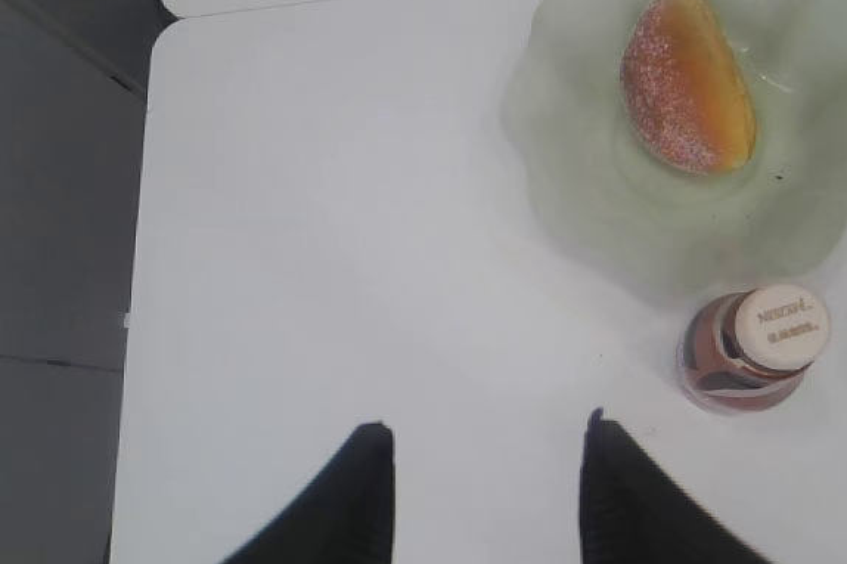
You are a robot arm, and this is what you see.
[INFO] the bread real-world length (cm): 10.8
